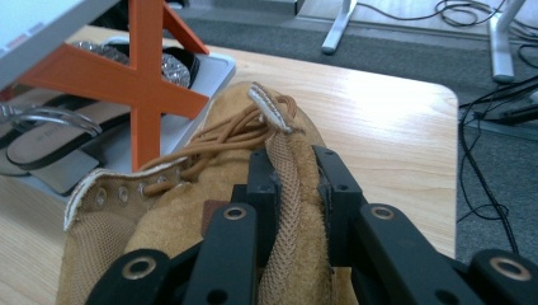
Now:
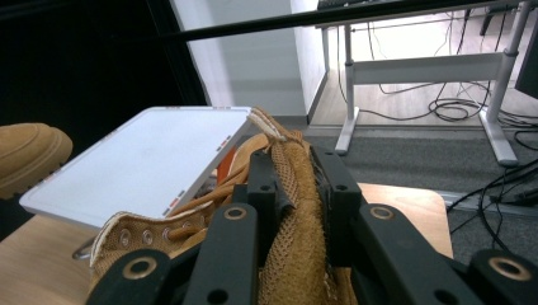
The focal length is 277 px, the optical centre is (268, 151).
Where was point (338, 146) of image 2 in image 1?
[325, 43]
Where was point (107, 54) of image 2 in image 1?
out of view
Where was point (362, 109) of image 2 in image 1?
[360, 3]
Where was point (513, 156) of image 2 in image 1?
[510, 72]
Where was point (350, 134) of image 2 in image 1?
[342, 30]
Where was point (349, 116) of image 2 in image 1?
[344, 9]
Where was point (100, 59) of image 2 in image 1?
out of view
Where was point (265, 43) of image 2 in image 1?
out of view
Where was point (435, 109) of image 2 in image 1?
[442, 11]
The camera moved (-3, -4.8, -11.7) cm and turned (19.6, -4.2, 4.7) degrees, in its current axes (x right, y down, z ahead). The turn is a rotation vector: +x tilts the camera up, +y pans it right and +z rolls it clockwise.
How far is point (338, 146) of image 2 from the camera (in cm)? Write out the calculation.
In image 1: (325, 43)
Lens distortion: small
Without the rotation = (325, 43) rotated by (-19.6, 4.2, -4.7) degrees = (337, 137)
Parallax in y = 137 − 146 = -9 px, too small to triangulate
Estimated depth ≈ 158.3 cm
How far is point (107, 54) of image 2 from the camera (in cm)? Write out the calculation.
In image 1: out of view, so can't triangulate
Estimated depth ≈ 136.4 cm
